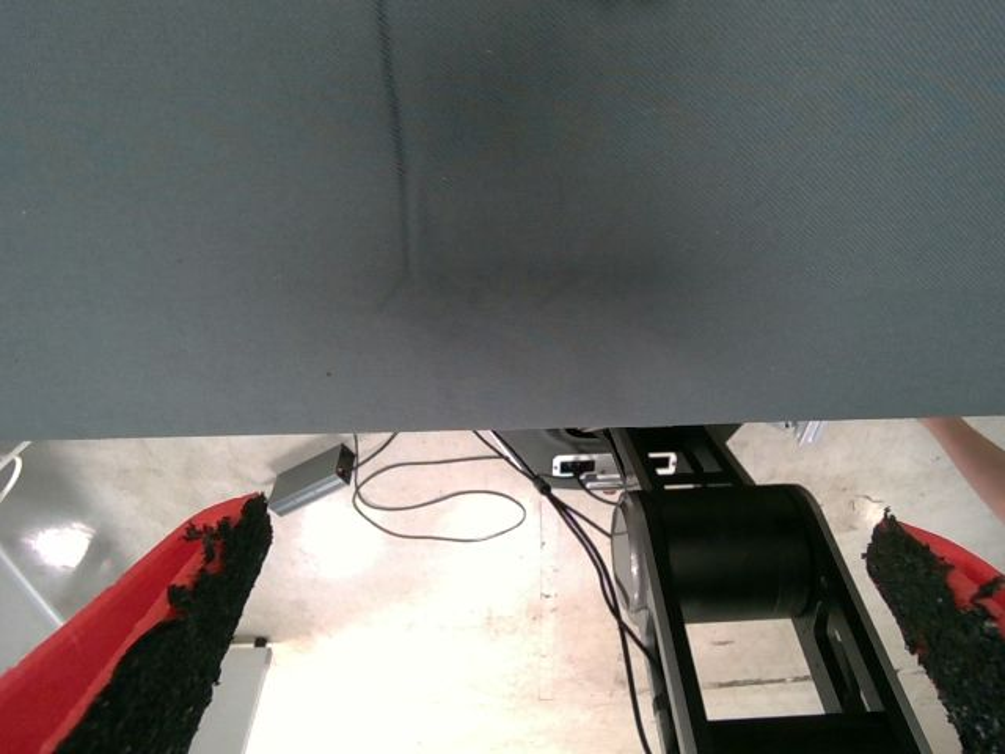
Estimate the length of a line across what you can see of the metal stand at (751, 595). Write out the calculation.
True size ≈ 17.7 cm
Edge pixels: (640, 628), (845, 569)
Size in the image = √((845 − 640)² + (628 − 569)²) = 213 px
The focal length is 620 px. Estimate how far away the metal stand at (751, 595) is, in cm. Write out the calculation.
Distance from the camera = focal length × true size / size in the image = 620 × 17.7 / 213 = 51.5 cm
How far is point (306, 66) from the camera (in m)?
0.162
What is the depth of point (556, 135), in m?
0.177
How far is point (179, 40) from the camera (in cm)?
15.7
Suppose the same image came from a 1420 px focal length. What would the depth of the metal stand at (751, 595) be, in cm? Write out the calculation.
Distance from the camera = focal length × true size / size in the image = 1420 × 17.7 / 213 = 118.0 cm
